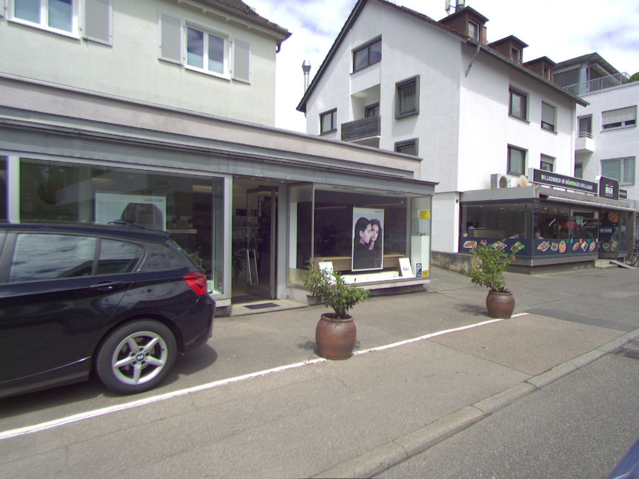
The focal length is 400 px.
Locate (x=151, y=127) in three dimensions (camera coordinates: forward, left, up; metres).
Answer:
(6.17, 2.55, 1.64)

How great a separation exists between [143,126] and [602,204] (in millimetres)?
18604

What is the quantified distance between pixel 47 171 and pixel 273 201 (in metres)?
5.21

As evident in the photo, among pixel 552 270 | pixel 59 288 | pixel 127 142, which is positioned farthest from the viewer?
pixel 552 270

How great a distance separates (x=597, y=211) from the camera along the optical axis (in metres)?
19.8

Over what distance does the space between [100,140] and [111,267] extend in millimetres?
2024

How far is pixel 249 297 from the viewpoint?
785cm

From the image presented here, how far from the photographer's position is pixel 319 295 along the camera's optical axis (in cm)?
748

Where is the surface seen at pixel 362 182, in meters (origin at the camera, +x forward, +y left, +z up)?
(7.78, -0.86, 1.08)

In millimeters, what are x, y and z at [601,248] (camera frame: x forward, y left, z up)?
(17414, -12812, -377)

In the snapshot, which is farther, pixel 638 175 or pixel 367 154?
pixel 638 175

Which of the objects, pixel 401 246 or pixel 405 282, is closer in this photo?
pixel 405 282

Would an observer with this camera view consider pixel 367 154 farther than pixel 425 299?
Yes

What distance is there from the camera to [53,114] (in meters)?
5.46

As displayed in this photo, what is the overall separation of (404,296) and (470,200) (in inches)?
351

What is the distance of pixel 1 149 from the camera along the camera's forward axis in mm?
4633

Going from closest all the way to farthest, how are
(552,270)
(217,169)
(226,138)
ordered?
(217,169)
(226,138)
(552,270)

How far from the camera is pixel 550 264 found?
577 inches

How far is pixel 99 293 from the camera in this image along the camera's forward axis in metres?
3.28

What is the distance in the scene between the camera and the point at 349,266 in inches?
331

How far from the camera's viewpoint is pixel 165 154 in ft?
18.4

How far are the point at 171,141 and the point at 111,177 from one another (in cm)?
544

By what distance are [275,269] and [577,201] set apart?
1388cm
